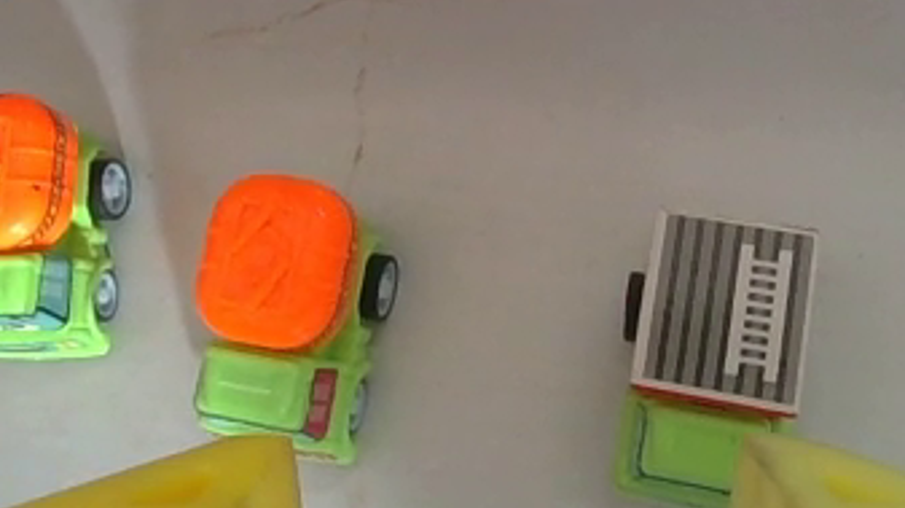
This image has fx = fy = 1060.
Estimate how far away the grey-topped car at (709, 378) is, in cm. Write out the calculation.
Real size ≈ 4.8 cm
Edge pixels: (693, 504), (729, 221)
Size in pixels = sqrt((729 - 693)^2 + (504 - 221)^2) = 285 px
Depth = focal length * real size / size in pixels = 1060 * 4.8 / 285 = 17.9 cm
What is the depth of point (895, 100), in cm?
20.5
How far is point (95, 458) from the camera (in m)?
0.211
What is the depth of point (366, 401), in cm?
20.5
